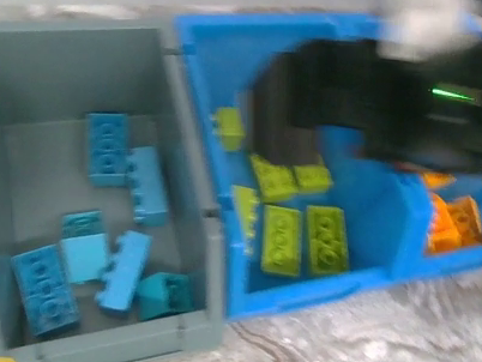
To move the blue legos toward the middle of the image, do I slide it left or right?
right
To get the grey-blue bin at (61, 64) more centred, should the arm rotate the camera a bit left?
yes
